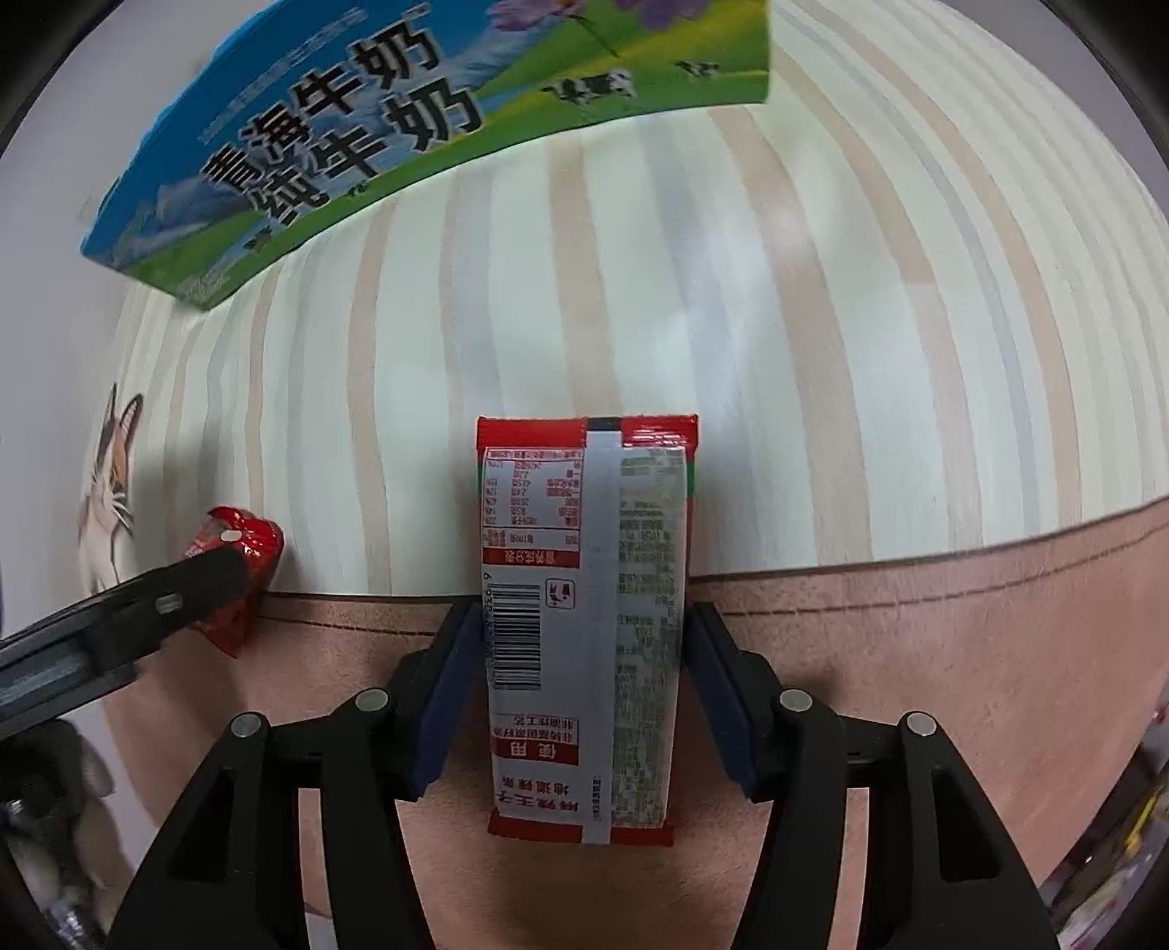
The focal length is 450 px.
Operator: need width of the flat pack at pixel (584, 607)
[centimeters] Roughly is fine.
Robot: About 5 centimeters.
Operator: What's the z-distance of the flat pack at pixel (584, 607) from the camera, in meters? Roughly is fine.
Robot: Somewhere near 0.11 meters.
